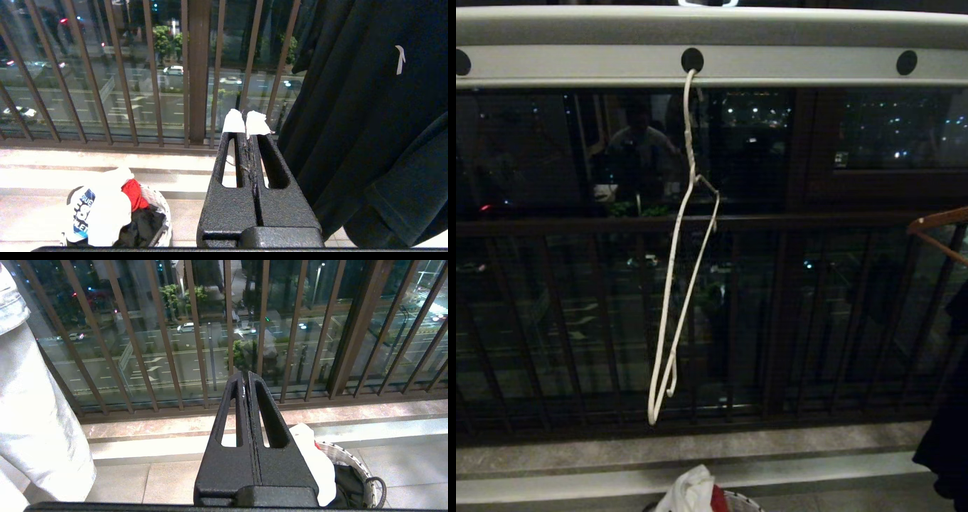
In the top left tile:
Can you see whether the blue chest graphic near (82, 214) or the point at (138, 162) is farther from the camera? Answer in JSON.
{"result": "point at (138, 162)"}
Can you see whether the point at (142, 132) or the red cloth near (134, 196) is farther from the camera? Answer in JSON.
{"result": "point at (142, 132)"}
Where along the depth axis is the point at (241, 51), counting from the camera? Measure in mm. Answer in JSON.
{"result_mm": 892}
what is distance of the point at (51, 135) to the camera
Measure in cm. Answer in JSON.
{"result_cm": 114.8}
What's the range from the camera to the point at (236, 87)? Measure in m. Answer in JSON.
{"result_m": 0.990}
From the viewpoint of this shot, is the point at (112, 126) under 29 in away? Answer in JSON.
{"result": false}
